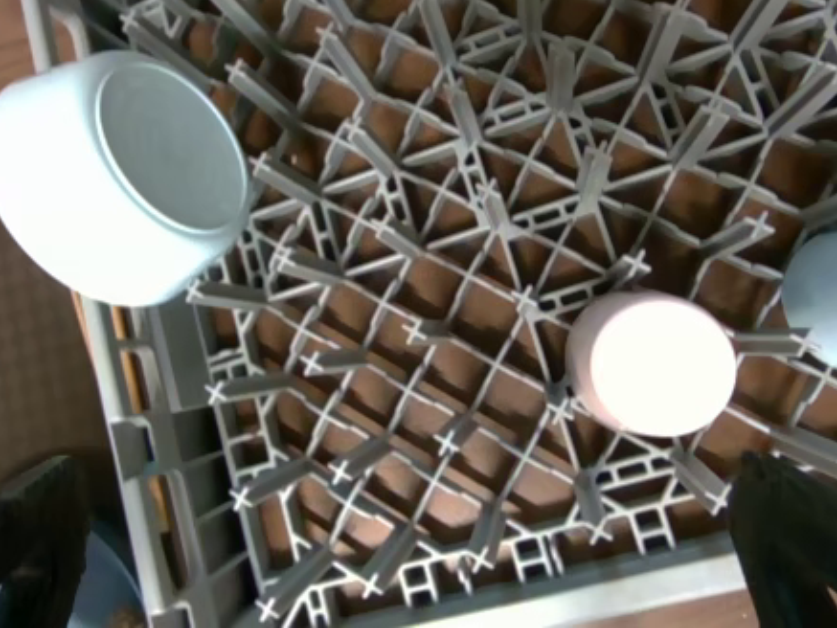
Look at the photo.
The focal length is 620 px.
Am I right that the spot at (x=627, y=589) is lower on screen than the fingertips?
Yes
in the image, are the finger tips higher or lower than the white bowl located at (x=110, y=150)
Lower
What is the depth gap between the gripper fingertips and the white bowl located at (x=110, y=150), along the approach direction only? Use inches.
6.7 inches
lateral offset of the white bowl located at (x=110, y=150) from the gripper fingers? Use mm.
Left by 120 millimeters
